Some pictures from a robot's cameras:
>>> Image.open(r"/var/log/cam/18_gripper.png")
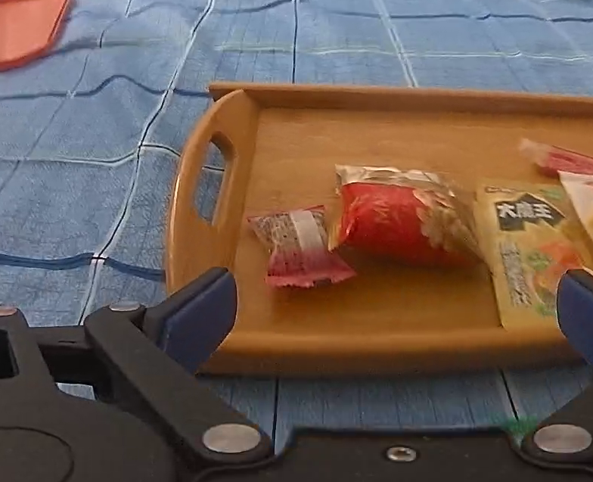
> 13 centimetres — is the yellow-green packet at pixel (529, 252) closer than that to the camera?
no
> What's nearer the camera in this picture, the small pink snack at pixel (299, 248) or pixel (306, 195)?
the small pink snack at pixel (299, 248)
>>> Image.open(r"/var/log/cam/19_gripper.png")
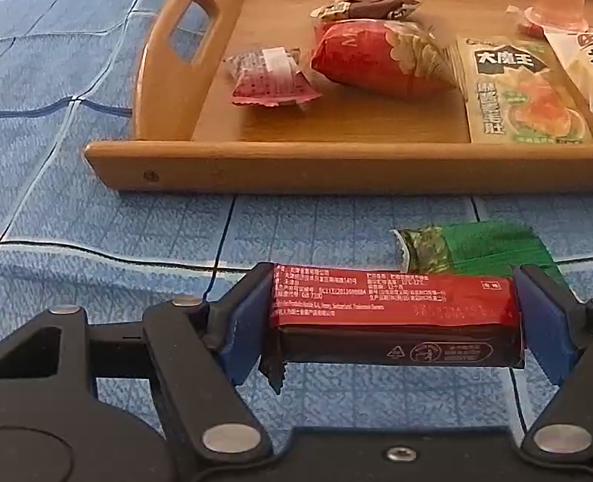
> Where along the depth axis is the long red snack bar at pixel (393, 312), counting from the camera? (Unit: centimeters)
13.3 centimetres
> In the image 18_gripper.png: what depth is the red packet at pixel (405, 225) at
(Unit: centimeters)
28.1 centimetres
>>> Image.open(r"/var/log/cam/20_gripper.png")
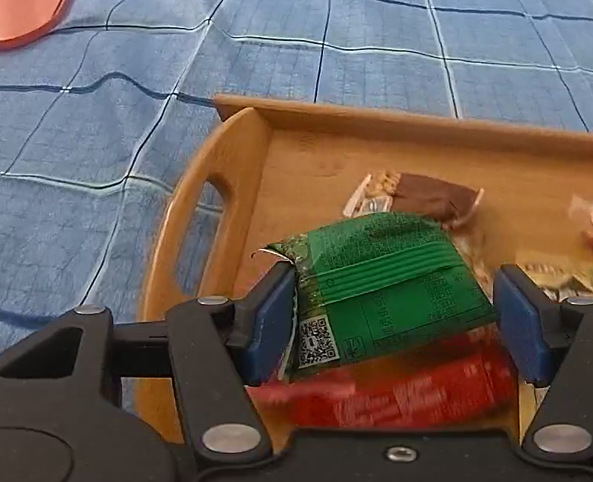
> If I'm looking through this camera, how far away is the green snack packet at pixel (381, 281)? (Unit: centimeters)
14.6 centimetres
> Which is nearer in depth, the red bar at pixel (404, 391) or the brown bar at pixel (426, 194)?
the red bar
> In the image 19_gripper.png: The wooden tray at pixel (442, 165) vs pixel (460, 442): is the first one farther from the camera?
yes
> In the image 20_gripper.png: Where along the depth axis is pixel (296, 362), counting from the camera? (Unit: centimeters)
14.4 centimetres
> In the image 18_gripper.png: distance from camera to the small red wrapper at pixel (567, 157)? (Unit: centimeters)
36.3 centimetres
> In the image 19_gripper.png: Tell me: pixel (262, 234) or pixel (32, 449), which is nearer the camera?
pixel (32, 449)
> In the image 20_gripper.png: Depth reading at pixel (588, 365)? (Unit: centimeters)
7.4 centimetres
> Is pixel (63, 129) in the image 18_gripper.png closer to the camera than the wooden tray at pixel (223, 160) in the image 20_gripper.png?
no
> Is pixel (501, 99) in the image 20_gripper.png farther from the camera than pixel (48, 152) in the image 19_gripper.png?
yes
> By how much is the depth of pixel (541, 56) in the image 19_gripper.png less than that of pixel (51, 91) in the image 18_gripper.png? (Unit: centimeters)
15.6 centimetres
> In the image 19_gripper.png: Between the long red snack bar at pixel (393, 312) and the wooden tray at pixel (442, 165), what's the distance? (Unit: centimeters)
11.6 centimetres
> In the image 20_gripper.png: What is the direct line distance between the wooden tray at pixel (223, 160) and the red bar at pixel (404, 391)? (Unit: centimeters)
16.6 centimetres
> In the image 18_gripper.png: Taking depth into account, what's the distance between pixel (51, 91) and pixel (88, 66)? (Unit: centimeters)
5.0 centimetres
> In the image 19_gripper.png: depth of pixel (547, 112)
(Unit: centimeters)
26.6 centimetres
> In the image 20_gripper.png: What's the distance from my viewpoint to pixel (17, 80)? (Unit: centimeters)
42.2 centimetres
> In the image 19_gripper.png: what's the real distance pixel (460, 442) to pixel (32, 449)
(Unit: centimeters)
5.2 centimetres
